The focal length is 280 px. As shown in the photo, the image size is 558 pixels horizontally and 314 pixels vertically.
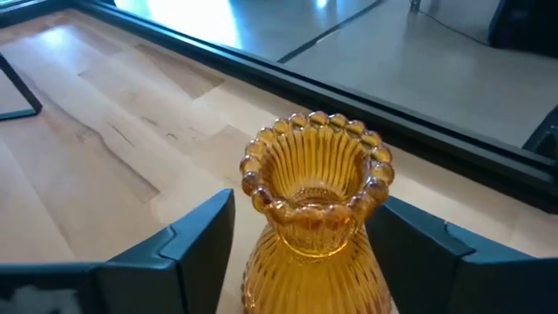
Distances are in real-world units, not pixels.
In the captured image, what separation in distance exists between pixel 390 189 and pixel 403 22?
8.626ft

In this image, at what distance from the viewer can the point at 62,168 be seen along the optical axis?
0.689 feet

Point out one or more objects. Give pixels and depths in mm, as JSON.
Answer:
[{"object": "amber holder", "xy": [316, 219], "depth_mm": 63}]

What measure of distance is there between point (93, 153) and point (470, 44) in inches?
96.51

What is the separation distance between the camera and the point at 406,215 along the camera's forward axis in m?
0.08

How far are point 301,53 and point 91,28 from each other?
1804 millimetres

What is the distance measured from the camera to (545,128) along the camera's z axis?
0.18 metres

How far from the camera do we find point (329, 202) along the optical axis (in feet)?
0.30

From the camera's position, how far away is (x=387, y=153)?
7.3 centimetres

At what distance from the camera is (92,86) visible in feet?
0.97

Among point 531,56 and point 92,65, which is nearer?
point 92,65

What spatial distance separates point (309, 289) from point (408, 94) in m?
1.77

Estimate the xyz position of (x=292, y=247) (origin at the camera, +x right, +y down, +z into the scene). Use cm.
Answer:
(0.4, 2.5, 7.8)

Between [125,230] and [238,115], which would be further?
[238,115]

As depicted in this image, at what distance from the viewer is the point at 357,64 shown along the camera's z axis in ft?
6.30

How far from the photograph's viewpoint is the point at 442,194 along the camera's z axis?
165 millimetres

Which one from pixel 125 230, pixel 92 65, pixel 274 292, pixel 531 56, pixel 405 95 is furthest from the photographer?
pixel 531 56

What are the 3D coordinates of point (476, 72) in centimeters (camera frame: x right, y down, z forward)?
(122.3, -52.4, 174.0)
